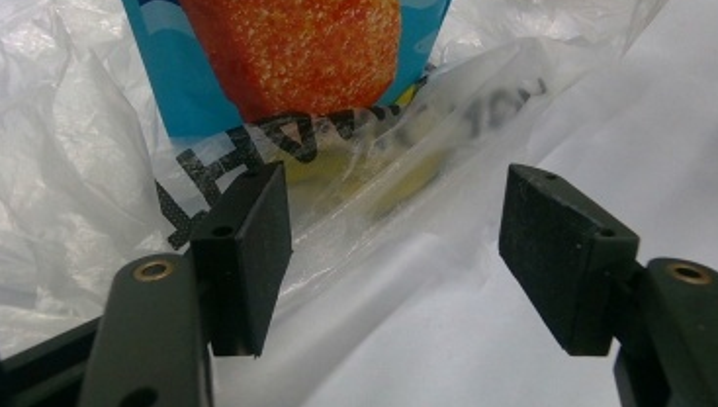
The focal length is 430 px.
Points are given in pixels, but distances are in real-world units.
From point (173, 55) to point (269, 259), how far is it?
3.40 inches

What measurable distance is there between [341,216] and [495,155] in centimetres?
10.1

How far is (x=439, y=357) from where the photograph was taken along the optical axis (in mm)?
163

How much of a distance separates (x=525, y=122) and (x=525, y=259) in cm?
17.5

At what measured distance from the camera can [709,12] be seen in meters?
0.379

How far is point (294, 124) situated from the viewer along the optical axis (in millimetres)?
163

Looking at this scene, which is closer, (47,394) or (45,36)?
(47,394)

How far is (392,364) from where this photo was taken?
15.9 centimetres

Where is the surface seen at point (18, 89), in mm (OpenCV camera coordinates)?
(-162, -55, 205)

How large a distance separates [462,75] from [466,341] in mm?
131

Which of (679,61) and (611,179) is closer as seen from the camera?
(611,179)

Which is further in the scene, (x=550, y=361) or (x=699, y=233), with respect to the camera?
(x=699, y=233)

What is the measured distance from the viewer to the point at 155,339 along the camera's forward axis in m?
0.058

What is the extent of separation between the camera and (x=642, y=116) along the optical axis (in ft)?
0.902

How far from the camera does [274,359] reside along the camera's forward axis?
0.508 ft

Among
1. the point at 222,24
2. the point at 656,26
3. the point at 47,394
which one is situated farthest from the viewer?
the point at 656,26

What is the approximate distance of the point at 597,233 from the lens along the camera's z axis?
76 mm

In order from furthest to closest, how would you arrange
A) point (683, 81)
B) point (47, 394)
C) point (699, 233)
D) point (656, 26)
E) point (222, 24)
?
point (656, 26) → point (683, 81) → point (699, 233) → point (222, 24) → point (47, 394)

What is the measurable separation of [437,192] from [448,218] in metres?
0.015

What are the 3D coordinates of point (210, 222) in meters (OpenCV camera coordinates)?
(-0.029, 0.004, 0.082)

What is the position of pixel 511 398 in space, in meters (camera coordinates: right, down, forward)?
(0.058, 0.073, 0.158)

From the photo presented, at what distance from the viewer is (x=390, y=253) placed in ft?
0.615

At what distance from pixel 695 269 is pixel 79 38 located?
11.23 inches
